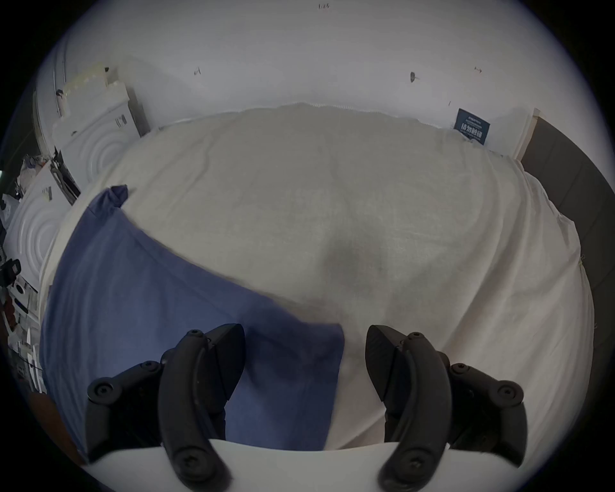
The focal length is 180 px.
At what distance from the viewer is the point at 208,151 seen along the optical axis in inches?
11.73

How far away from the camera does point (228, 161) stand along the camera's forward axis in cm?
25.9

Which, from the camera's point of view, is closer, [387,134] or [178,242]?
[178,242]

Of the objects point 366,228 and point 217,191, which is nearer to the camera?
point 366,228

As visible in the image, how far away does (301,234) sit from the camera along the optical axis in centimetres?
16.0

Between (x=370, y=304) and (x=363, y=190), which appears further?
(x=363, y=190)

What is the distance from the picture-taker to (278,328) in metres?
0.12

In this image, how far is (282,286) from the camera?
132mm

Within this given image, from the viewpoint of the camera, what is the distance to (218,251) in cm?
15.3

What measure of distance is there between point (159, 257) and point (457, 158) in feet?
1.78

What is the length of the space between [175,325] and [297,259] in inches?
4.86

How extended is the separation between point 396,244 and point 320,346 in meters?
0.11

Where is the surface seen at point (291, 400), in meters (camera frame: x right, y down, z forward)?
(-0.010, 0.100, 0.089)

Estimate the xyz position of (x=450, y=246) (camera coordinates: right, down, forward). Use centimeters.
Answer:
(13.9, 0.1, 14.2)

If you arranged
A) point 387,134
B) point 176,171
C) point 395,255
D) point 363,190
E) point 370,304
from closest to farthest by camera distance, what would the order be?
point 370,304
point 395,255
point 363,190
point 176,171
point 387,134

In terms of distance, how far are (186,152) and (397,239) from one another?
1.465ft

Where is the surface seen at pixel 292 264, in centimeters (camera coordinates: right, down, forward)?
(-1.2, 1.5, 14.2)

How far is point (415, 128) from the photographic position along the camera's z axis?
38.9 centimetres

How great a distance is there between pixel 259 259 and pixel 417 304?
0.13 m

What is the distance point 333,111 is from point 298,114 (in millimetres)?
112

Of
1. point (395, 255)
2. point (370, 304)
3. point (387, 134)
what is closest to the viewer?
point (370, 304)

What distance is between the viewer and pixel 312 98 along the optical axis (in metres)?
0.59

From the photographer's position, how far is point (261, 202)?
0.621ft
